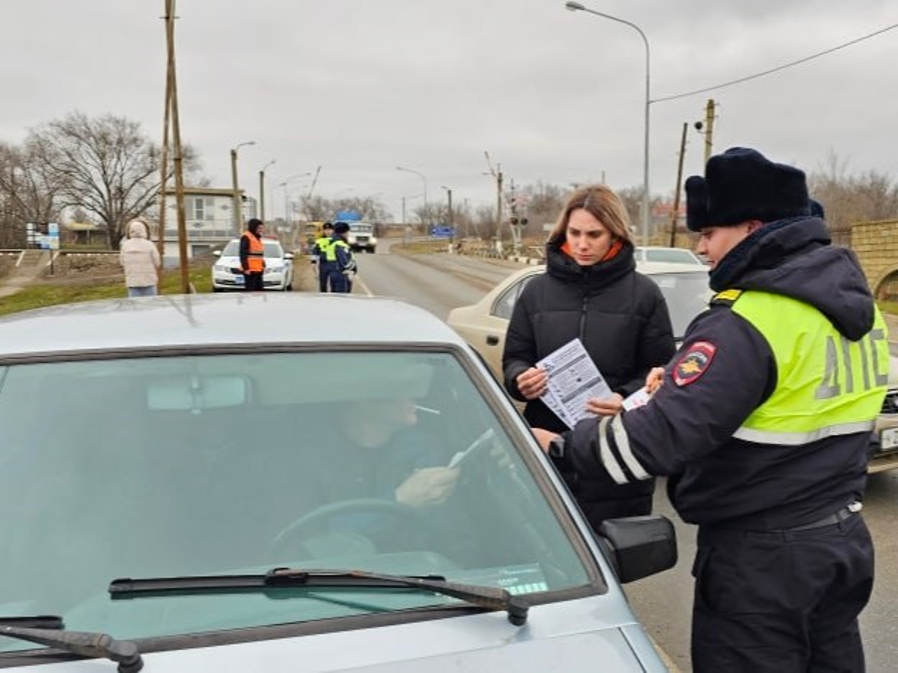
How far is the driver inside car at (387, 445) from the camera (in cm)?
210.4
